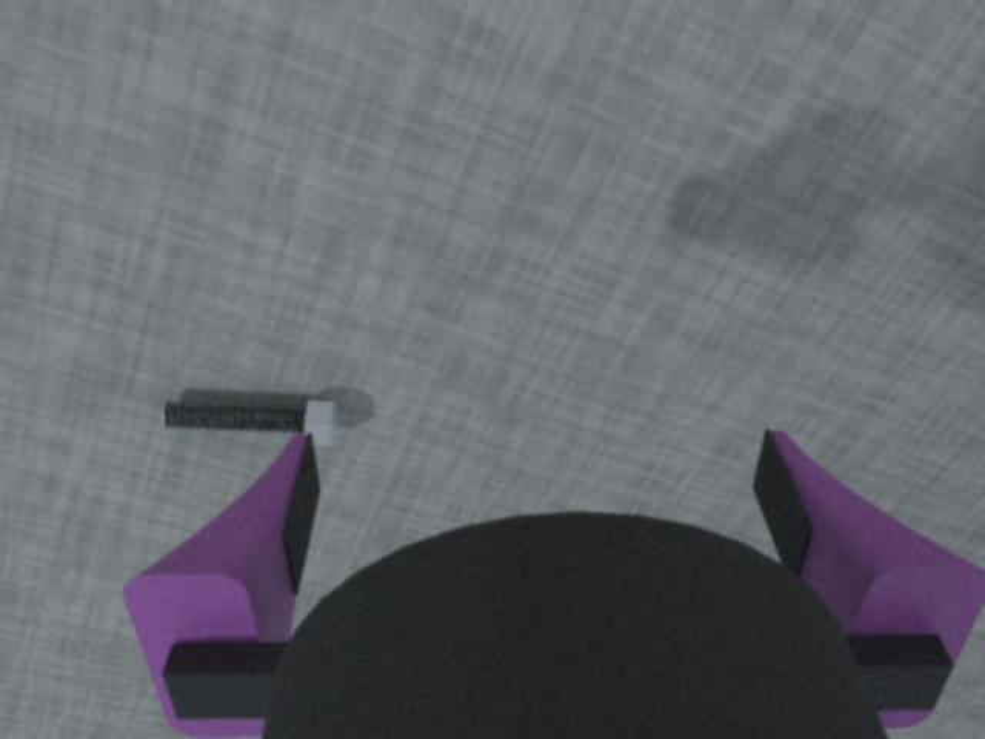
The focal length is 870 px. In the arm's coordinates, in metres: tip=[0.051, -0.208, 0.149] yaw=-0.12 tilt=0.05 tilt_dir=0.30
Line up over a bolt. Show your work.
Bolt: at (256, 417)
Where the gripper would land: (504, 255)
Gap right in the image ~ -0.070 m
Gap up in the image ~ -0.044 m
Image right, in the arm's axes = (cos(yaw), sin(yaw)) = (cos(-0.12), sin(-0.12)) = (0.993, -0.120)
Image up, in the arm's axes = (-sin(yaw), cos(yaw)) = (0.120, 0.993)
Move = gap right * image right + gap up * image up = -0.070 * (0.993, -0.120) + (-0.044) * (0.120, 0.993) = (-0.075, -0.035) m
Goal = tip + move = (0.051, -0.208) + (-0.075, -0.035) = (-0.024, -0.243) m
Length of the move = sqrt((-0.075)**2 + (-0.035)**2) = 0.083 m
Lined up before the move (within 0.02 m)? 0.083 >= 0.02, so no
